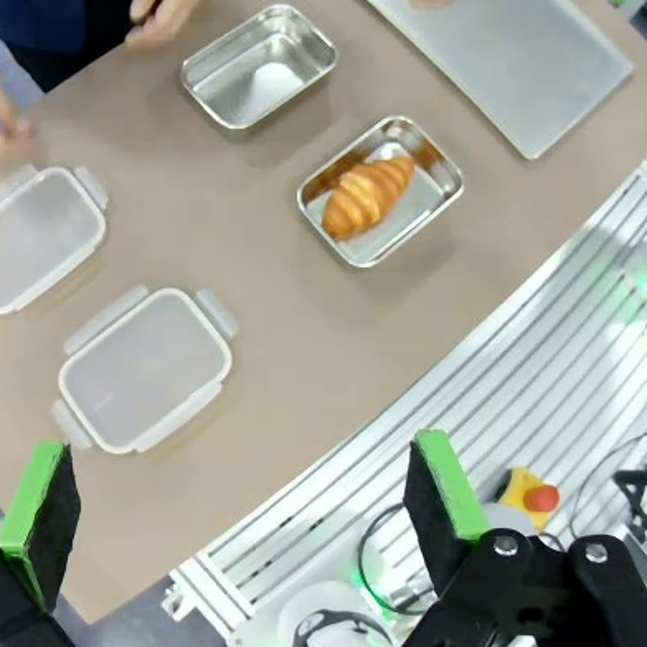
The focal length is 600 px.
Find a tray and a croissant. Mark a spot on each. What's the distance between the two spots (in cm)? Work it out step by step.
Tray: at (509, 37), depth: about 78.8 cm
Croissant: at (368, 190), depth: about 68.1 cm
Gap in the image plane: about 36.7 cm
Depth gap = 78.8 - 68.1 = 10.7 cm
Total distance = sqrt(gap in the image plane^2 + depth gap^2) = sqrt(36.7^2 + 10.7^2) = 38.2 cm
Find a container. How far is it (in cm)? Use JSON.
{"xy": [273, 55], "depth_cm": 78.4}
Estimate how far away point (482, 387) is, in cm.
80.6
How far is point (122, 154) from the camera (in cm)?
75.2
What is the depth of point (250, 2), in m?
0.808
